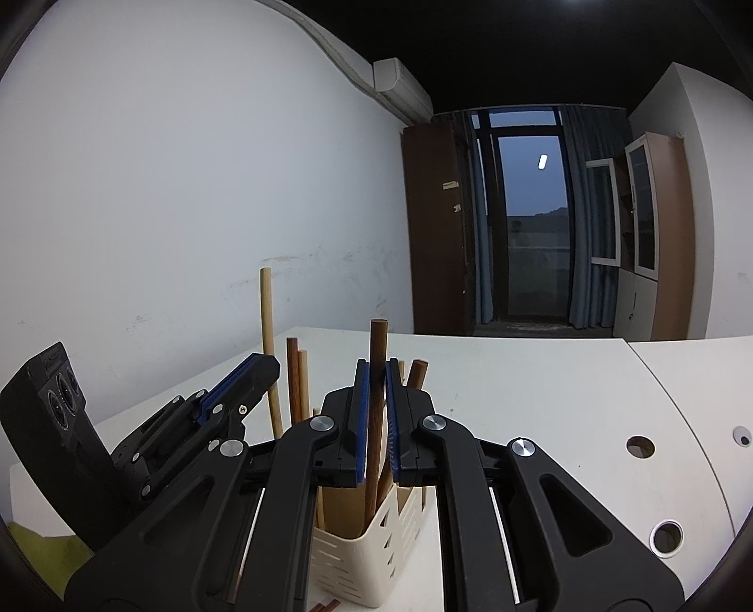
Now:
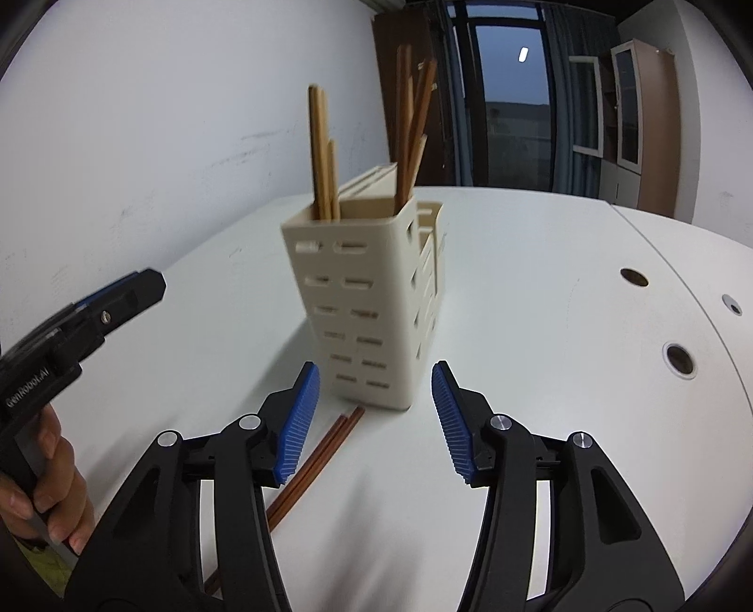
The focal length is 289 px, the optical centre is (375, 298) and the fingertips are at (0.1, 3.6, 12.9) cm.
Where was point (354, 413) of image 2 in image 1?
[331, 603]
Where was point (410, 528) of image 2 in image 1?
out of view
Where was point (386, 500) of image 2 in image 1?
out of view
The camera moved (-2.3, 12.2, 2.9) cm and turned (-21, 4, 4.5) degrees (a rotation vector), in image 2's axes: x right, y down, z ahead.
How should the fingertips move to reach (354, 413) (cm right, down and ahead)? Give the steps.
Match in image 1: (331, 603)
Lens distortion: too large to triangulate
Estimated depth ≈ 21.1 cm
Right of the camera ≈ -1.6 cm
Down from the camera ≈ 8.9 cm
From the fingertips = (right, down, depth) - fingertips = (-1.6, 8.9, 21.1) - (0.1, 3.6, 12.9) = (-1.7, 5.3, 8.2) cm
Between the fingers? no
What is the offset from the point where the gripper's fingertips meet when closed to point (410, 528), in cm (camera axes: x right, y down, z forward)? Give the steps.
Match in image 1: out of view, so can't triangulate
Estimated depth ≈ 13.5 cm
Right of the camera ≈ 2.1 cm
Down from the camera ≈ 14.1 cm
From the fingertips = (right, down, depth) - fingertips = (2.1, 14.1, 13.5) - (0.1, 3.6, 12.9) = (2.0, 10.5, 0.6) cm
Between the fingers? no
